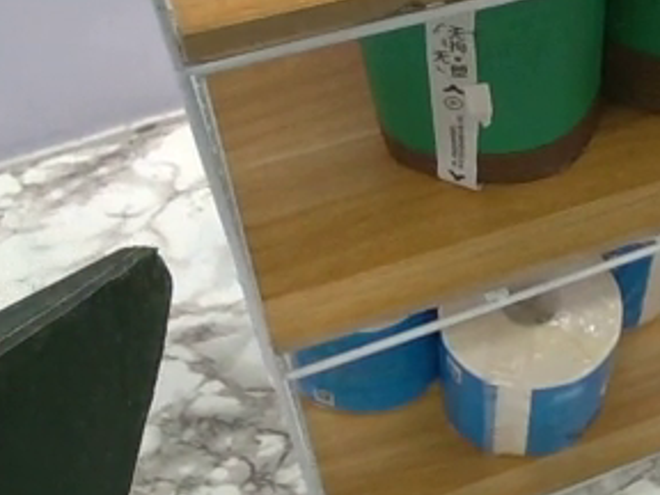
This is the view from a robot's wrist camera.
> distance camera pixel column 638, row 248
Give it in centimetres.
The camera is 39 cm from pixel column 638, row 248.
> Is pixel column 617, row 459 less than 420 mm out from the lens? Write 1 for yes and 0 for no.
0
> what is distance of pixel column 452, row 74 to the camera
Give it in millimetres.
Roughly 349 mm.
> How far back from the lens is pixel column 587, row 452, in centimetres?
57 cm from the camera.
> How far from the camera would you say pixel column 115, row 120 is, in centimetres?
Somewhere near 81 cm.
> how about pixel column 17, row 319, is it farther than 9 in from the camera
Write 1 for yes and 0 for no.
0
